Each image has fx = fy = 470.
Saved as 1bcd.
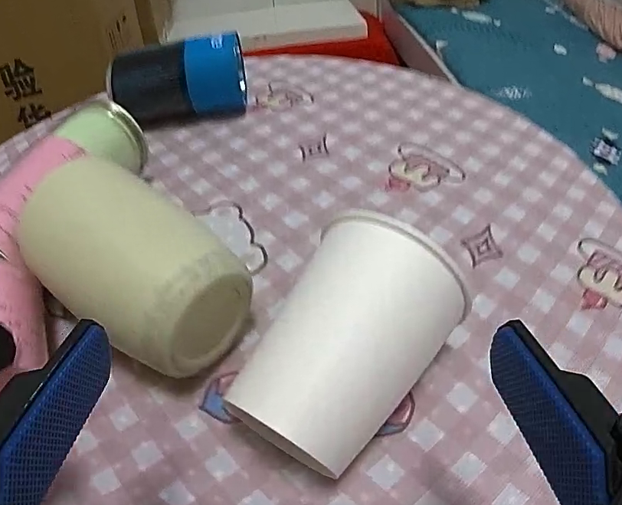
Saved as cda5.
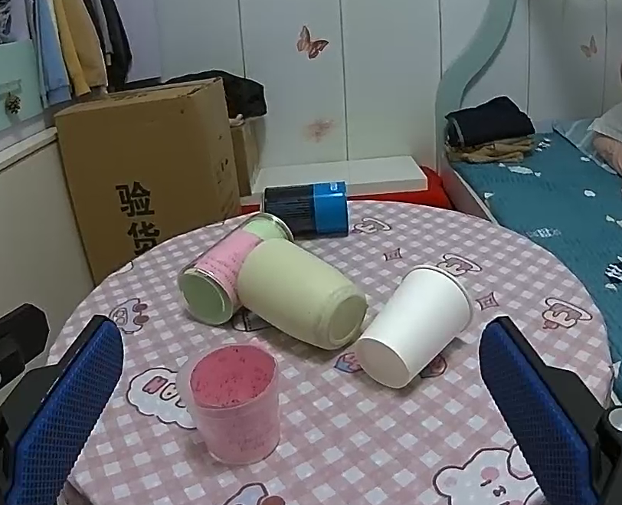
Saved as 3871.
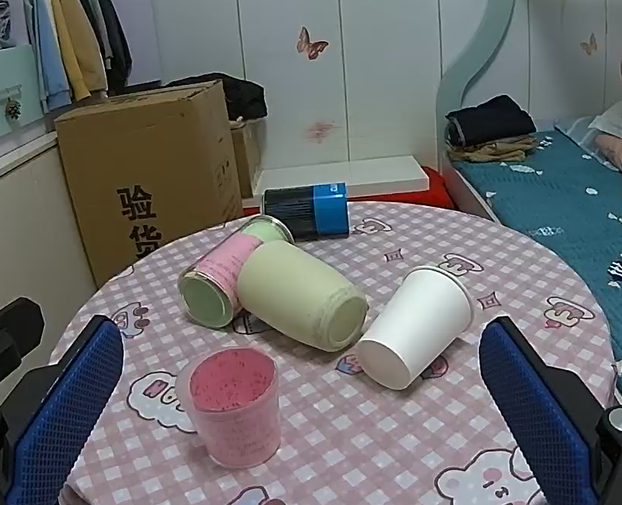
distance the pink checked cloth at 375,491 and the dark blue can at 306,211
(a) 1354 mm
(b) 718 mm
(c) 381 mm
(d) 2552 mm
c
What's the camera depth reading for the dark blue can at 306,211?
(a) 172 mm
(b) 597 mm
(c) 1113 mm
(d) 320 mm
b
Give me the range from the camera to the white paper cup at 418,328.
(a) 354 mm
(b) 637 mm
a
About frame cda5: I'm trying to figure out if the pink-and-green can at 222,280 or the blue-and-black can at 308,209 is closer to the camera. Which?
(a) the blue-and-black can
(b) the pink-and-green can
b
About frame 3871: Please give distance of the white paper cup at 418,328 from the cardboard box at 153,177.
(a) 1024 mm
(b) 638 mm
a
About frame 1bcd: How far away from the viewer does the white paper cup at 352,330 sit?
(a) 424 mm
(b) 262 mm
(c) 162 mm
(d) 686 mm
c
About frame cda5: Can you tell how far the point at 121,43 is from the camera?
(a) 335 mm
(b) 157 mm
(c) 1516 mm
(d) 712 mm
c
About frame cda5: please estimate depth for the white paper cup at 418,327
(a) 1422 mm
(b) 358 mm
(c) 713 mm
b
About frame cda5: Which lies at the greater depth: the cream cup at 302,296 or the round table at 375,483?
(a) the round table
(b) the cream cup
b
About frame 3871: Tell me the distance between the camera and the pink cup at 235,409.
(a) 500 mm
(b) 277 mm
b
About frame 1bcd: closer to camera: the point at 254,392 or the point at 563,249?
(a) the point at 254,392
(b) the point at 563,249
a
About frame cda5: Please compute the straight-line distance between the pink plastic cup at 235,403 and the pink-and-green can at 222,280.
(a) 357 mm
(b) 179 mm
b
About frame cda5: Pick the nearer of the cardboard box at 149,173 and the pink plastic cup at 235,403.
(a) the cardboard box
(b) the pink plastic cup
b
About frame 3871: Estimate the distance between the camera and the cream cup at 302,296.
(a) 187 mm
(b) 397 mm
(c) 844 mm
b
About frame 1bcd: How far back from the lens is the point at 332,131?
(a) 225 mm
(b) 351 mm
b
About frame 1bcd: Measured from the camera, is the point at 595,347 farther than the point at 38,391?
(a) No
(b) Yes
b
